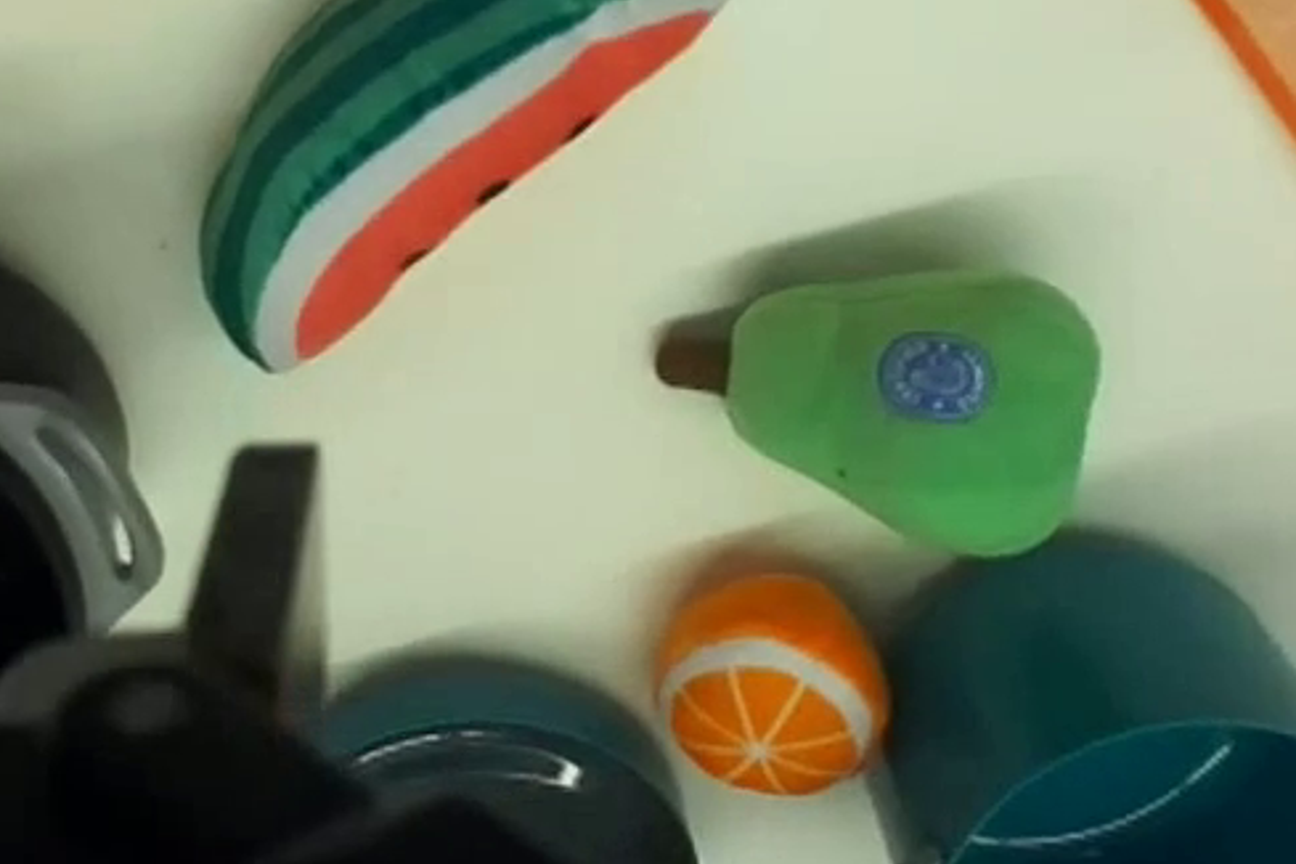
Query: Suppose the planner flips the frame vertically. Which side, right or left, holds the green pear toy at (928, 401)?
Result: right
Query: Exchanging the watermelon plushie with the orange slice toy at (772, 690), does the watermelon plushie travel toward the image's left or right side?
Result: right
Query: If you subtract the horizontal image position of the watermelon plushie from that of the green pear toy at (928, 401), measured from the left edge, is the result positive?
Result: yes
